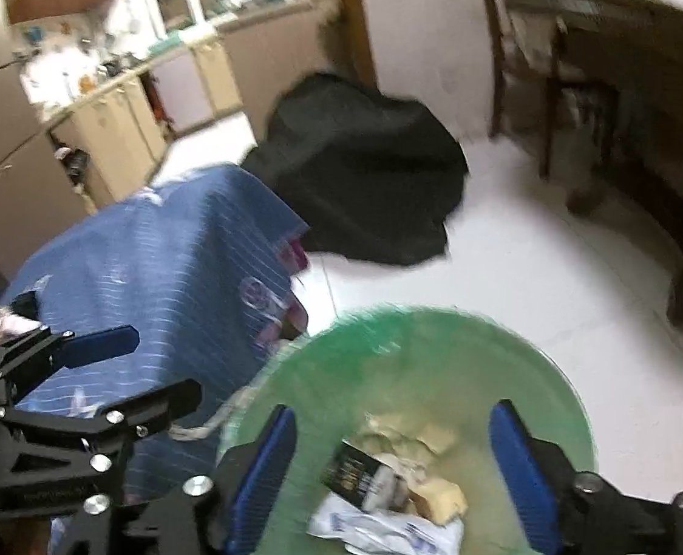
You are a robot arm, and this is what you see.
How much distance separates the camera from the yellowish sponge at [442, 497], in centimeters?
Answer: 25.9 cm, roughly.
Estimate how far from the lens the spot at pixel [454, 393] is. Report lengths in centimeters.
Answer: The camera is 29.0 cm from the spot at pixel [454, 393].
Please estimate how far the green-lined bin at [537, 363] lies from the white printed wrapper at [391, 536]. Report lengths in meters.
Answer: About 0.184 m apart.
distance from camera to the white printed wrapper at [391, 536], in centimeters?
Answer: It's about 24.9 cm away.
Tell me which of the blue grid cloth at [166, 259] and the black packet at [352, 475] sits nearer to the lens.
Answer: The black packet is the nearer one.
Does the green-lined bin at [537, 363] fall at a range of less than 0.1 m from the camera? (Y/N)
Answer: N.
